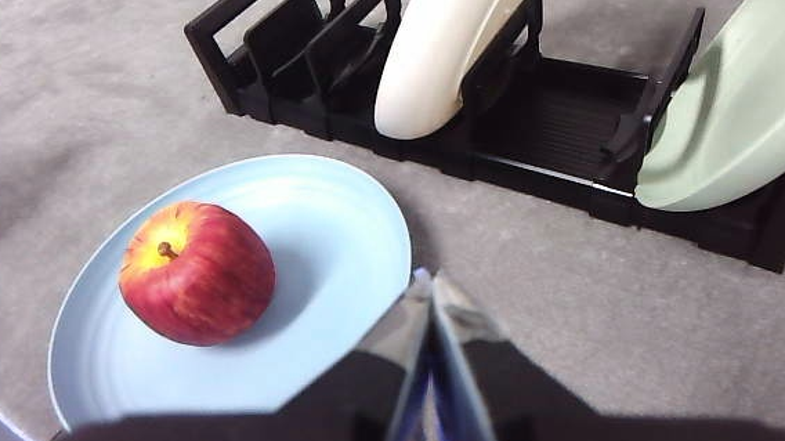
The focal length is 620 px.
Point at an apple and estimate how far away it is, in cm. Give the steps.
Position in the image: (198, 277)
Endpoints: (144, 222), (249, 327)
Span in pixels = √((249 - 144)² + (327 - 222)²) = 148 px
Actual span ≈ 7.7 cm
Distance = focal length · actual span / span in pixels = 620 · 7.7 / 148 = 32.3 cm
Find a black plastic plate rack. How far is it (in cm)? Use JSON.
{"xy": [552, 129], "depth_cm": 41.2}
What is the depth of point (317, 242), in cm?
37.8
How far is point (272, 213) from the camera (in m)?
0.404
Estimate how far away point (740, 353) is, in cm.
29.2
